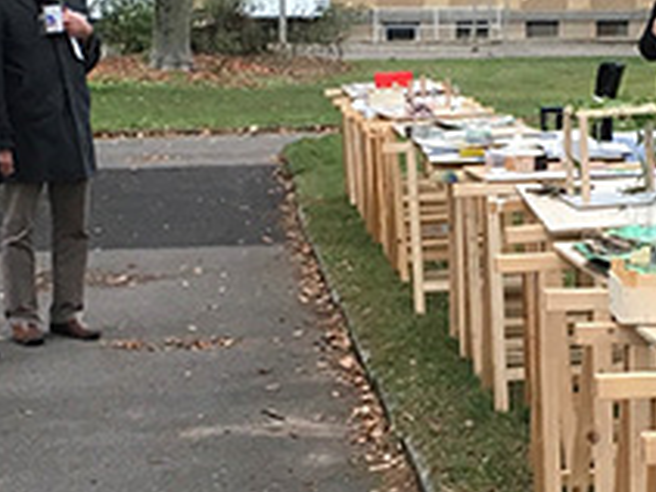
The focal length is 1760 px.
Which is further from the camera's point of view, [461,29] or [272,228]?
[461,29]

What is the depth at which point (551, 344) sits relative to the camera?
5.19m

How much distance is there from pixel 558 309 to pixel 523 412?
7.03 ft

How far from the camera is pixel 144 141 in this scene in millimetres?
19244

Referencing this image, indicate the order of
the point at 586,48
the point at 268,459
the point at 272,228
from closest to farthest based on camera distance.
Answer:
the point at 268,459
the point at 272,228
the point at 586,48

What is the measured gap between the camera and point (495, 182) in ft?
24.8

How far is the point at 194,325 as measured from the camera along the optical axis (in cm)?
941

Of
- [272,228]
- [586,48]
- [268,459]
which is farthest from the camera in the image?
[586,48]

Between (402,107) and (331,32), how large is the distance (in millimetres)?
20001

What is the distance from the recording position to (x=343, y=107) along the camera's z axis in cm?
1341

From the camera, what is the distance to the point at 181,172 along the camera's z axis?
16221 mm

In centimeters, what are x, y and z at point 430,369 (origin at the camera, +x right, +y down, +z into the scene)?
(46, 55, 794)

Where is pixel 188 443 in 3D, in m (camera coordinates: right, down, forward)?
(-0.54, 0.77, 6.96)

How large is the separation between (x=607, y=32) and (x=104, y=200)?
30174 millimetres

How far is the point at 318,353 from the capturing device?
8.64 metres

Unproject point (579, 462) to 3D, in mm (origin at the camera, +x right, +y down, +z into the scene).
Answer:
(698, 599, 4851)

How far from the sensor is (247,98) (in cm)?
2425

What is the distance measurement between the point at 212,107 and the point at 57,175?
14041 mm

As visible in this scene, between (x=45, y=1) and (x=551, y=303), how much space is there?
14.6 feet

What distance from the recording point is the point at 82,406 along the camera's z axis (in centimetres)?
765

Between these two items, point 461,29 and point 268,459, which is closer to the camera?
point 268,459

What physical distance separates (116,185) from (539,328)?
10107 mm
